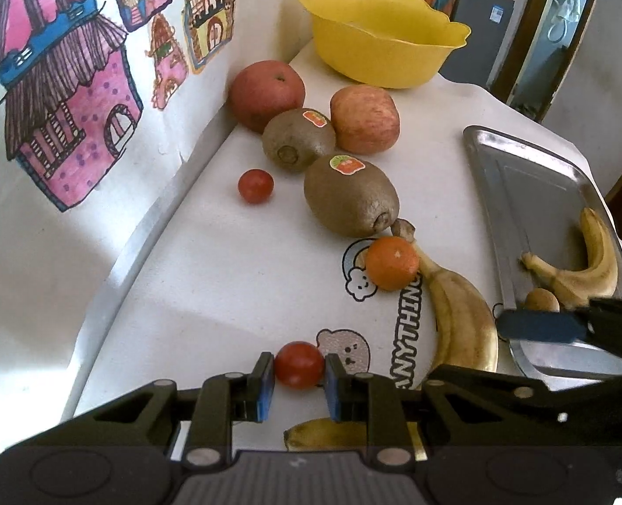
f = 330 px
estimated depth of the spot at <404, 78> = 34.8 cm
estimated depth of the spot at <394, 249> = 19.1 cm
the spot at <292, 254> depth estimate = 21.3 cm
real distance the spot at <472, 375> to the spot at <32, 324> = 19.0 cm
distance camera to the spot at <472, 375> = 11.7 cm
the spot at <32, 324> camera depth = 9.7 cm
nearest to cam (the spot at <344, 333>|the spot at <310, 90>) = The spot at <344, 333>
